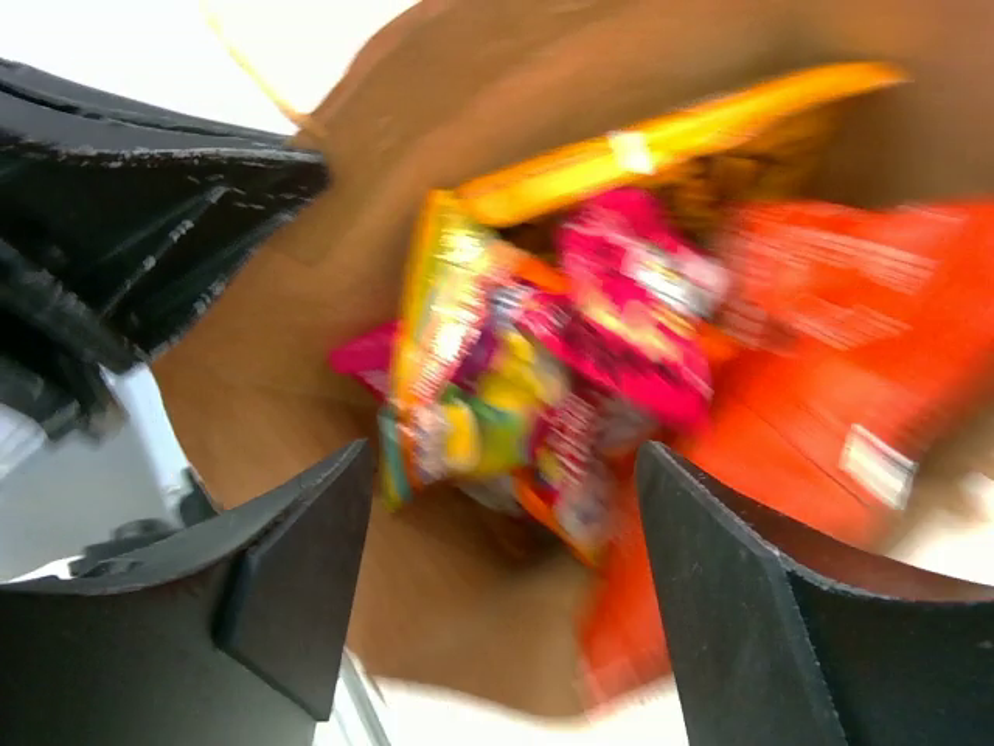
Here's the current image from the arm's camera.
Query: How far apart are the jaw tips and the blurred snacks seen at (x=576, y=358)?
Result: About 10.6 cm straight-line.
